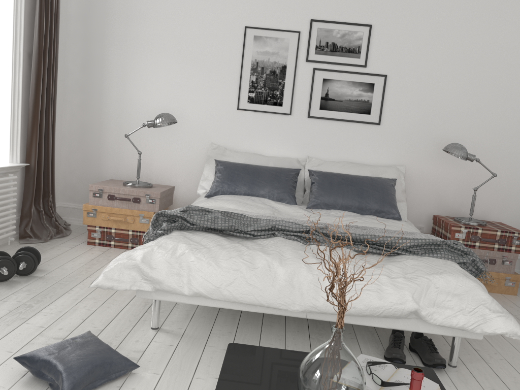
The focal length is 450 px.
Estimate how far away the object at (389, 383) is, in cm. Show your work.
Endpoints: (366, 362), (409, 384)
Physical size ~ 16.9 cm
Size in the image = sqrt((409 - 366)**2 + (384 - 362)**2) = 48 px
Distance = focal length * physical size / size in the image = 450 * 16.9 / 48 = 158.4 cm
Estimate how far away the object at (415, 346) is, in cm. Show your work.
Endpoints: (384, 353), (446, 361)
Physical size ~ 34.9 cm
Size in the image = sqrt((446 - 384)**2 + (361 - 353)**2) = 63 px
Distance = focal length * physical size / size in the image = 450 * 34.9 / 63 = 249.3 cm
